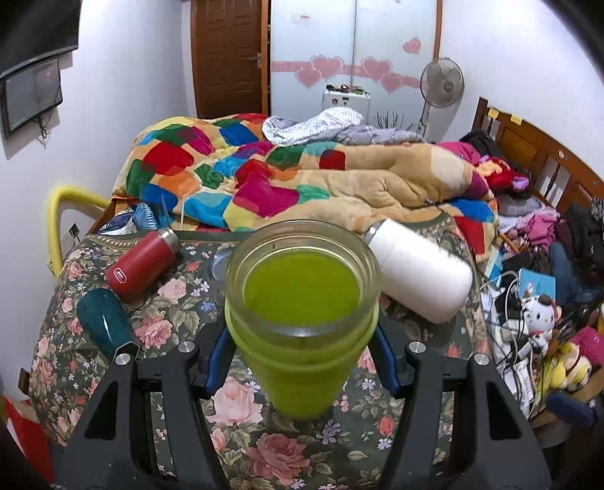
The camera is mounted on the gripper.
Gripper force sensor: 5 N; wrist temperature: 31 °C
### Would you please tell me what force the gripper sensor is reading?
The gripper force sensor is reading 5 N.

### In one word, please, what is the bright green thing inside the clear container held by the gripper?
Liquid

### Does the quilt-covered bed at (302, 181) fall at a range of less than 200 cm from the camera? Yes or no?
Yes.

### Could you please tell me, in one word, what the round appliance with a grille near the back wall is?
Fan

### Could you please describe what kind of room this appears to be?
It appears to be a cluttered bedroom.

